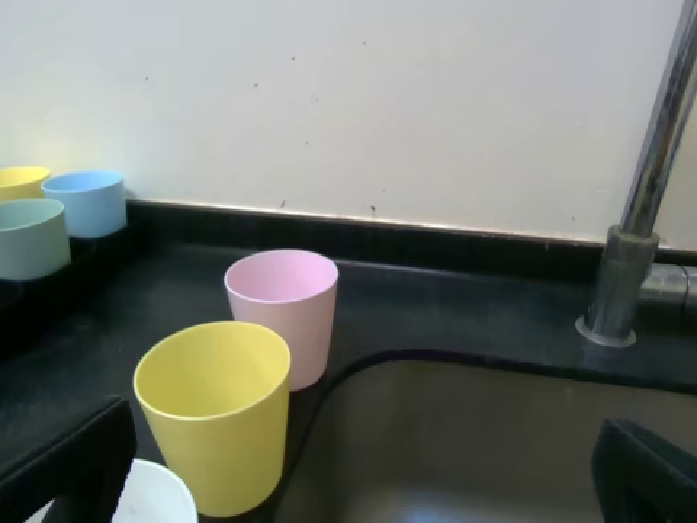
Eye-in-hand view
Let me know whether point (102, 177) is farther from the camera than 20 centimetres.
Yes
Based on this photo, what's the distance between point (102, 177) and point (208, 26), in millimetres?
209
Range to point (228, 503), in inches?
9.9
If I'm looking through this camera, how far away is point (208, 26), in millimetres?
474
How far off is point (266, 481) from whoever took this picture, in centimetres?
25.9
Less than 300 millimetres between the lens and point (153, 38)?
No
